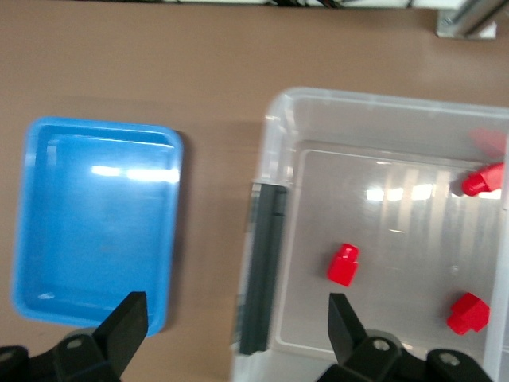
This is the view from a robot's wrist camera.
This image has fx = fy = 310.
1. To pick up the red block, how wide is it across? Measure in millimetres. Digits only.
36
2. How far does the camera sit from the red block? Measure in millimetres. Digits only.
439
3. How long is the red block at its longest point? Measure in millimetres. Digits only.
58
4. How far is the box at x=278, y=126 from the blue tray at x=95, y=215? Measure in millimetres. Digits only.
369
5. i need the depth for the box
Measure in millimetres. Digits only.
319
